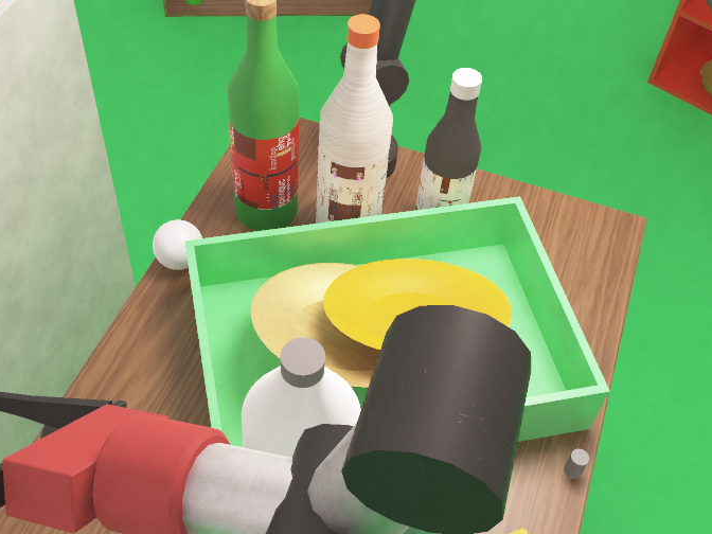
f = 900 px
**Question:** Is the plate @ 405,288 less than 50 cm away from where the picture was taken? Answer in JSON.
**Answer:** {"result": false}

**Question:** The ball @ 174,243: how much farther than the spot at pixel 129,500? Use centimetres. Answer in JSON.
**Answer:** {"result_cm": 56.4}

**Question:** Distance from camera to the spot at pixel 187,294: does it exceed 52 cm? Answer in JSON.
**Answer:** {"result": true}

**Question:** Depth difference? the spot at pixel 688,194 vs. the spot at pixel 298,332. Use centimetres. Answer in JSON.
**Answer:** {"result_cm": 130.3}

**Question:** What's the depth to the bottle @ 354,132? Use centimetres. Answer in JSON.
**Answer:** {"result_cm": 90.4}

